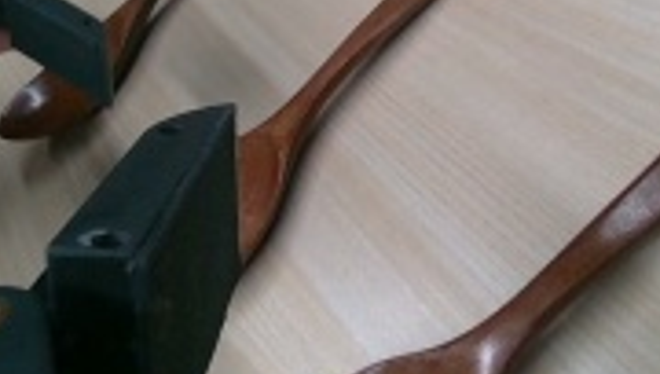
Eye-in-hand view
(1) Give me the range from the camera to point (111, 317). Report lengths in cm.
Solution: 7.4 cm from the camera.
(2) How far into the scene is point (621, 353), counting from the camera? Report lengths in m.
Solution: It's about 0.162 m away.
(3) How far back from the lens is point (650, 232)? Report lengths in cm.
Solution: The camera is 16.2 cm from point (650, 232).
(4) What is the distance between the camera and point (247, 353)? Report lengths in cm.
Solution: Somewhere near 22.2 cm.
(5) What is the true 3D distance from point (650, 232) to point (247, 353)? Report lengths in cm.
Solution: About 11.2 cm, straight-line.
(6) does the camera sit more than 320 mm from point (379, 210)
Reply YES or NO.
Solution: NO
